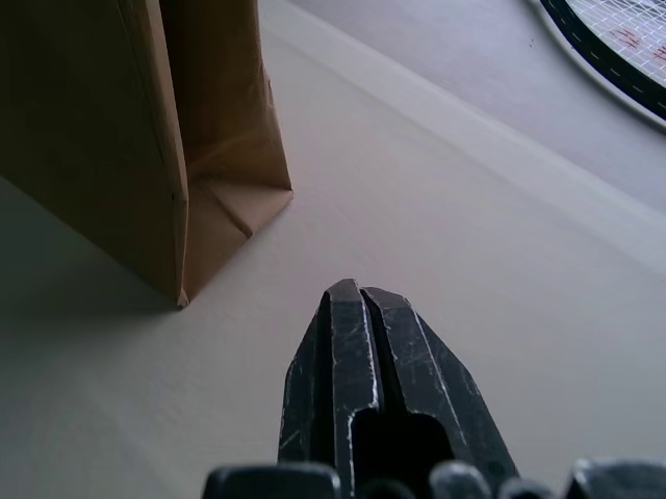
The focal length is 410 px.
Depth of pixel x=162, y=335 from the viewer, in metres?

0.177 metres

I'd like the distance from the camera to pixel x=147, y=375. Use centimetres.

16.6 centimetres

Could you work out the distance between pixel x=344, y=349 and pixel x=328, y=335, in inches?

0.2 inches

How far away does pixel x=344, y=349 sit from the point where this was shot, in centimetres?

6.8 centimetres

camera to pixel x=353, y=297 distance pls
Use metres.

0.081 metres

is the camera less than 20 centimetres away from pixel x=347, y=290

yes

